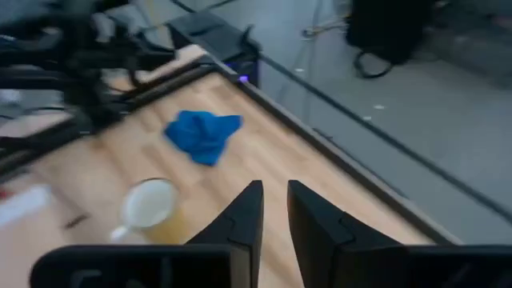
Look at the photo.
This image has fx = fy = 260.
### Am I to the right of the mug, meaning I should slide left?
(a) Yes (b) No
(a)

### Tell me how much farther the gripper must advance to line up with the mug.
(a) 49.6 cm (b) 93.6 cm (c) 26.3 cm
(c)

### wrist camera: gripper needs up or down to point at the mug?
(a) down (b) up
(a)

